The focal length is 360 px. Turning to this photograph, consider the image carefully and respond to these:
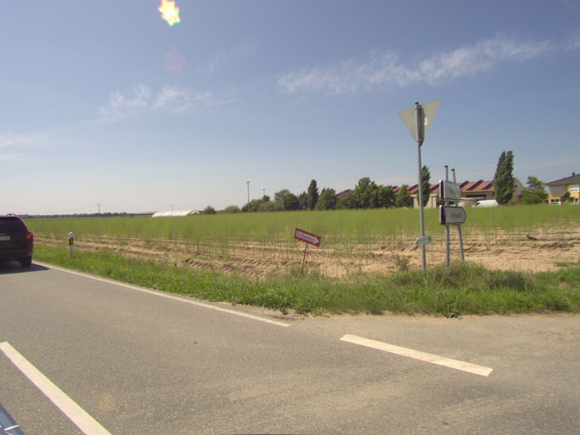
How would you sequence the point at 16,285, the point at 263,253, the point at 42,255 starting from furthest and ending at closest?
1. the point at 263,253
2. the point at 42,255
3. the point at 16,285

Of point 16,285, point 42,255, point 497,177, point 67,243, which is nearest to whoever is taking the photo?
point 16,285

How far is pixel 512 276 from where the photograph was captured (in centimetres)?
794

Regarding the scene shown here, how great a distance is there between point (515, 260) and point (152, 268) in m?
10.6

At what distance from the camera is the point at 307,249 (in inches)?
574

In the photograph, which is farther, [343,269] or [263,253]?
[263,253]

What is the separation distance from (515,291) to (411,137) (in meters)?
3.14

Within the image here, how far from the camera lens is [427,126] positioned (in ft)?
21.8

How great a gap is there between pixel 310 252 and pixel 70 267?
27.9 ft

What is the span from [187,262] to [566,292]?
11.0 m

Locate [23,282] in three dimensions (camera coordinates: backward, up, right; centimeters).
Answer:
(-888, -162, -684)

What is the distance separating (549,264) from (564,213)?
65.7 feet

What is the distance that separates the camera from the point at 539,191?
73.9m

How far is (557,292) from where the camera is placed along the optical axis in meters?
5.80

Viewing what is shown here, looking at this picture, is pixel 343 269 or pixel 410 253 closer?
pixel 343 269

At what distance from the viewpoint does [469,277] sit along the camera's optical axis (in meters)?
7.15

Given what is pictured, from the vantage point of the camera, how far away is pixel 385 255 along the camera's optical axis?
1227cm

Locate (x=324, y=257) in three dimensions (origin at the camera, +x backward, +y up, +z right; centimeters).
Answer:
(-1382, -147, 130)

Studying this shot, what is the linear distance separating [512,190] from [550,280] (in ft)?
270

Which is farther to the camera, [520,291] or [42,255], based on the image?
[42,255]

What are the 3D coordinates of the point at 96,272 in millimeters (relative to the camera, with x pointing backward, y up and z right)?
(-10178, -1536, -5624)

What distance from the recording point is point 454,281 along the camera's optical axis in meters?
6.31

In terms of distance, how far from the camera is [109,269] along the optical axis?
10191 millimetres
